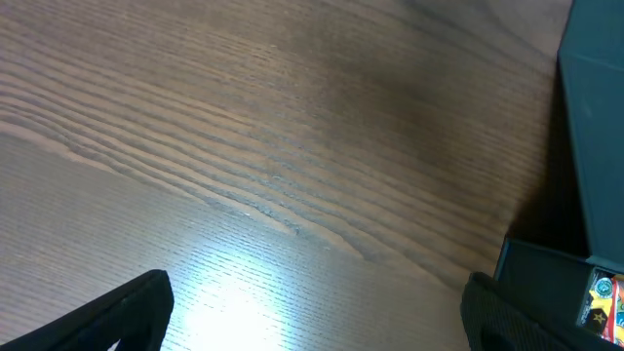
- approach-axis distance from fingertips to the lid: 22 centimeters.
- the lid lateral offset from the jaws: Right 24 centimeters.
